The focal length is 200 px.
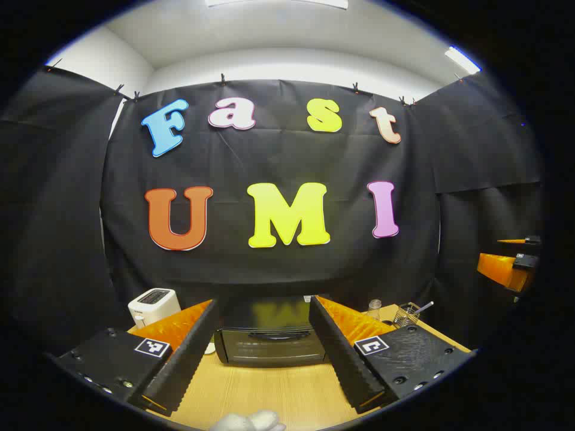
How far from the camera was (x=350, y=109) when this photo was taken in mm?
858

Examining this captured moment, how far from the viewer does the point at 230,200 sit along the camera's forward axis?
731mm

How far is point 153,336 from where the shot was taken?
2.50 inches

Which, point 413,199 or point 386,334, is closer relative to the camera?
point 386,334

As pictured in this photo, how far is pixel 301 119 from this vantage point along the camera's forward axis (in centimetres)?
80.7

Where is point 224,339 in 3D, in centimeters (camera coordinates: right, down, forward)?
(-13.2, 32.2, 33.1)

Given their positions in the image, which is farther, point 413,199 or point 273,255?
point 413,199

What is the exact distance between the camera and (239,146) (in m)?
0.754

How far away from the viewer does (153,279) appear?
61.9cm

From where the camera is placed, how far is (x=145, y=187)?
66.1 cm

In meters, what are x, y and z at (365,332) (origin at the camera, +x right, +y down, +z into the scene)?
(0.047, 0.074, 0.082)

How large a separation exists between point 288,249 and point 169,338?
67.9cm

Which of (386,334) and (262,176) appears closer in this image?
(386,334)

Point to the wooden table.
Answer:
(268, 395)

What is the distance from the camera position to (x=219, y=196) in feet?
2.381

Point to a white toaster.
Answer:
(153, 304)

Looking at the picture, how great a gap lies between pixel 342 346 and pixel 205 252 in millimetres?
714

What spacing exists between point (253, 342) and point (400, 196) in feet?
2.977

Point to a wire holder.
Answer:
(408, 313)

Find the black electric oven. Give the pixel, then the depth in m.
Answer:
(268, 351), 0.348 m

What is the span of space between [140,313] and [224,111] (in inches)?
39.30
